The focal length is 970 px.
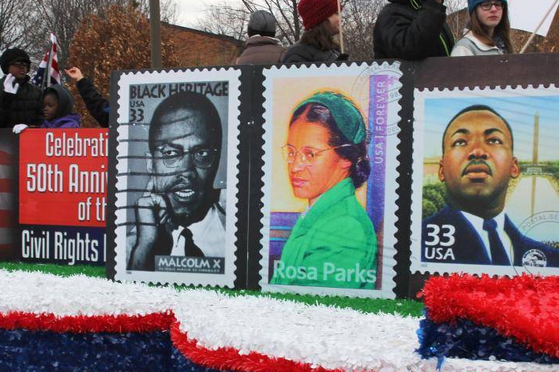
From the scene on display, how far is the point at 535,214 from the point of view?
14.9 ft

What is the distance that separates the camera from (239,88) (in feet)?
16.8

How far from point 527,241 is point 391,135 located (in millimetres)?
811

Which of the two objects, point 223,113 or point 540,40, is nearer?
point 223,113

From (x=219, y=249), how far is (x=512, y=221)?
152cm

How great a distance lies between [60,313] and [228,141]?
1.27 meters

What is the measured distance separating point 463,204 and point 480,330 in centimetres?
151

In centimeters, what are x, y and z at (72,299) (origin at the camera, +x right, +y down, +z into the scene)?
(-98, 54, 454)

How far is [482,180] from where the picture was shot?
4.62m

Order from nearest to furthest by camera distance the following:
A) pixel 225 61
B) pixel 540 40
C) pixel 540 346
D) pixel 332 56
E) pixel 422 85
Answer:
pixel 540 346, pixel 422 85, pixel 332 56, pixel 540 40, pixel 225 61

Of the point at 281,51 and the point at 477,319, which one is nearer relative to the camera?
the point at 477,319

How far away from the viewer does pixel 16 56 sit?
7.80m

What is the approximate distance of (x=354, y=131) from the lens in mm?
4821

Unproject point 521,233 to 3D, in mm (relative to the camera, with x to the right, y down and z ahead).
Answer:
(1120, 223, 4563)

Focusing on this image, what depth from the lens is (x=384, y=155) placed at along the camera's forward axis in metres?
4.76

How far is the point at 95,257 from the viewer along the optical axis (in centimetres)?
611

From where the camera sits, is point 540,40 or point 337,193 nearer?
point 337,193

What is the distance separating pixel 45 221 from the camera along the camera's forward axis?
20.6 feet

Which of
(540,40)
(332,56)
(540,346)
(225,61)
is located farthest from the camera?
(225,61)

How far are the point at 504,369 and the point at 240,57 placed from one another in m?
3.57

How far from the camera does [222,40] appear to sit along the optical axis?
40.8m

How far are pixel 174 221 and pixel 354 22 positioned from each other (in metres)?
29.3

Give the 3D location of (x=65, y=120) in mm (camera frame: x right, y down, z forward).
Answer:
(-1598, -488, 7244)
